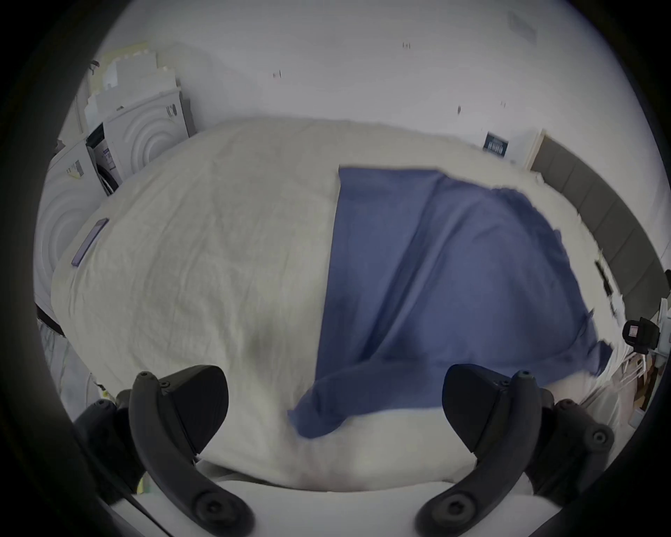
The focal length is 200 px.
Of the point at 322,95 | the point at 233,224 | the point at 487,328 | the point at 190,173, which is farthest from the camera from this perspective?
the point at 322,95

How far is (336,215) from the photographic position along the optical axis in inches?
10.83

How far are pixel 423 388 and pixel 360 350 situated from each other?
0.069 m

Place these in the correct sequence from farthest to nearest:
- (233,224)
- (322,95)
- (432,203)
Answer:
(322,95) > (432,203) > (233,224)

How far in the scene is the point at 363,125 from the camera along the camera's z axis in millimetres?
699

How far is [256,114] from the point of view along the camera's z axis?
84.8cm

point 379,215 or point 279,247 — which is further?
point 379,215

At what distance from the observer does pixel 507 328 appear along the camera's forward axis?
182mm

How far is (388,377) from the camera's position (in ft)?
0.496

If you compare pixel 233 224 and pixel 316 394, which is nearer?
pixel 316 394

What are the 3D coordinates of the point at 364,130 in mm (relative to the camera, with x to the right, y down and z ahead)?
(105, -521, 622)

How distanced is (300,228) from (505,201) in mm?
492

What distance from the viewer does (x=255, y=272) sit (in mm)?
215

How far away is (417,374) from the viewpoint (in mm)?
154

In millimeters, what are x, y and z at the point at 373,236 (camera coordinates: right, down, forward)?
(49, -42, 253)

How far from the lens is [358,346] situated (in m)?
0.170

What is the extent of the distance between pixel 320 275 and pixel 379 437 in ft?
0.566

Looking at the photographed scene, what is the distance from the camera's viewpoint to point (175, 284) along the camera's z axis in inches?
7.74

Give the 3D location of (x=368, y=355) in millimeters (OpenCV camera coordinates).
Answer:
(29, 79, 169)

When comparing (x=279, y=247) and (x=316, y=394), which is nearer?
(x=316, y=394)

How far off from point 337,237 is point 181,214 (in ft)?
0.936

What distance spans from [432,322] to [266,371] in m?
0.168

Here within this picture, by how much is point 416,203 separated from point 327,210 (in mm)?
146
